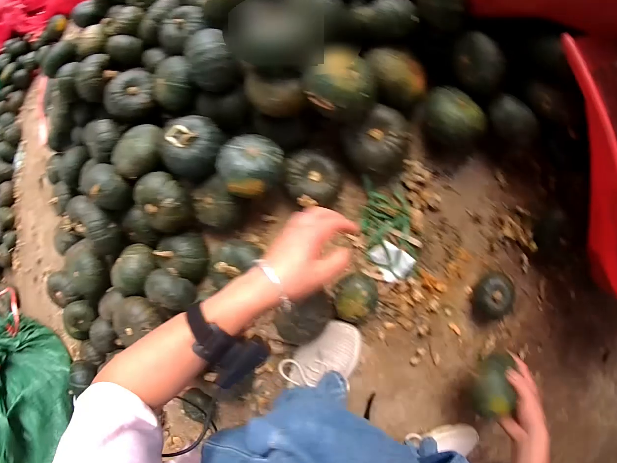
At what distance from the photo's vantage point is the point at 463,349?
18.17 inches

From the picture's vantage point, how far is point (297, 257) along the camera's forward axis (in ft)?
1.016

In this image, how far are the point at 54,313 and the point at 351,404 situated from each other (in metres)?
0.958

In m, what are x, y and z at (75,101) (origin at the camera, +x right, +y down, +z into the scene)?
(-0.541, -0.314, 0.511)

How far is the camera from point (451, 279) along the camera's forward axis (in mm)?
469

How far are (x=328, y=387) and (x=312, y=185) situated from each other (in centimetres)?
30.7

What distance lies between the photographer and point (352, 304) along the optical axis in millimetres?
460

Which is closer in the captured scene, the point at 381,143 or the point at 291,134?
the point at 381,143

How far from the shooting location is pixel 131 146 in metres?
0.460

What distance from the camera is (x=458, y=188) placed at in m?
0.466

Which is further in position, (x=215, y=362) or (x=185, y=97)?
(x=185, y=97)

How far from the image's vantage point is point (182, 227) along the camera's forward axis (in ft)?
1.661

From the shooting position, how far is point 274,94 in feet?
1.326

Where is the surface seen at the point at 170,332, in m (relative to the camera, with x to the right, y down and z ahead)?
(-0.132, 0.100, 0.262)

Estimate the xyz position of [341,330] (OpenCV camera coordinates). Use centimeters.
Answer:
(5.7, 16.1, 48.2)

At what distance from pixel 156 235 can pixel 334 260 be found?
1.197 feet

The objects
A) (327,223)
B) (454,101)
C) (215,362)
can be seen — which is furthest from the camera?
(454,101)

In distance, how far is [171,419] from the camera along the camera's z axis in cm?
59.6

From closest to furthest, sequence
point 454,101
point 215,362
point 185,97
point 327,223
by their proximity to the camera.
point 215,362 → point 327,223 → point 454,101 → point 185,97

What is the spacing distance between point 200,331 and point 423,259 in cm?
36.8

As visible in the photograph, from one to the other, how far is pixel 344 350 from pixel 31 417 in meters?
0.859

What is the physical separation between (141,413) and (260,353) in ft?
0.472

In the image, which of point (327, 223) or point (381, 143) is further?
point (381, 143)
